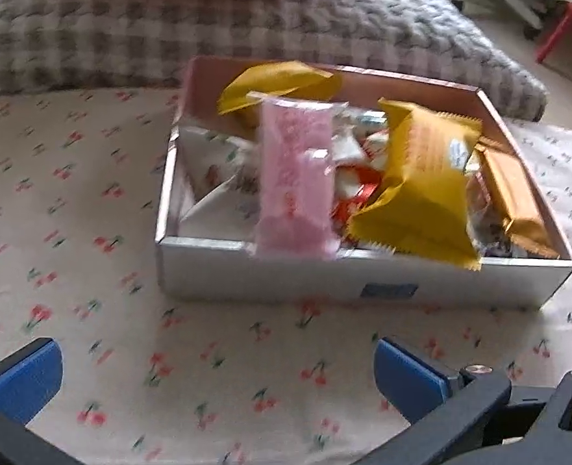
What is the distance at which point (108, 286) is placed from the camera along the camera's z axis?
10.35 inches

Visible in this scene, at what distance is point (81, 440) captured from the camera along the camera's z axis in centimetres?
20.1

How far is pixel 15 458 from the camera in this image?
2.35 inches

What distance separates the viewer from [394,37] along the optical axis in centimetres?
42.0

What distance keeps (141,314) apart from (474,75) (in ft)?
1.25

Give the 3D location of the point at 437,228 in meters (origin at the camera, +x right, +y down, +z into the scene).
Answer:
(0.080, -0.002, 0.246)

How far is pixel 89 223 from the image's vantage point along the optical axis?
291 millimetres

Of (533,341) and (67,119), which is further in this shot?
(67,119)

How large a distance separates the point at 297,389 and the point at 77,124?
264 mm

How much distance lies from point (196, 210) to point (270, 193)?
0.04 metres

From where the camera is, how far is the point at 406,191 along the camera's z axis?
0.24 metres

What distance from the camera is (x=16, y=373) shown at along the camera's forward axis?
3.97 inches

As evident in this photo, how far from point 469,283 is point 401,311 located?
4.3cm

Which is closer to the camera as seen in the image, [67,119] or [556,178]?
[67,119]

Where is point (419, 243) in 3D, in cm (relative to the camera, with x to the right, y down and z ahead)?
(7.1, 0.6, 24.9)

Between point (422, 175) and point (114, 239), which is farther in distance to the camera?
point (114, 239)

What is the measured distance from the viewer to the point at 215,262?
0.24m

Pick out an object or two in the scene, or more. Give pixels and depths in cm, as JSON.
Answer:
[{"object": "pink packet", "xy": [297, 184], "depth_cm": 23.0}, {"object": "shallow pink cardboard box", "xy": [358, 278], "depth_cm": 25.3}]
